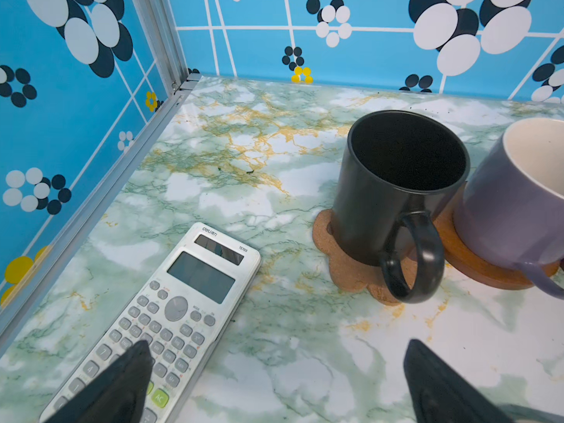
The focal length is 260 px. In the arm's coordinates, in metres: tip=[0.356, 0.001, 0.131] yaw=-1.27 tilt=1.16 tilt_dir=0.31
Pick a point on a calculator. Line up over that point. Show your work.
Calculator: pixel (178, 310)
Where the gripper would land: (279, 394)
Gap right in the image ≈ -0.080 m
Gap up in the image ≈ 0.051 m
Image right, in the arm's axes = (cos(yaw), sin(yaw)) = (cos(-1.27), sin(-1.27)) = (0.296, -0.955)
Image up, in the arm's axes = (-sin(yaw), cos(yaw)) = (0.955, 0.296)
Move = gap right · image right + gap up · image up = -0.080 · (0.296, -0.955) + 0.051 · (0.955, 0.296) = (0.025, 0.091) m
Goal = tip + move = (0.356, 0.001) + (0.025, 0.091) = (0.381, 0.092) m
Length of the move = √(0.025² + 0.091²) = 0.094 m
Lined up already (within 0.02 m)? 0.094 ≥ 0.02, so no
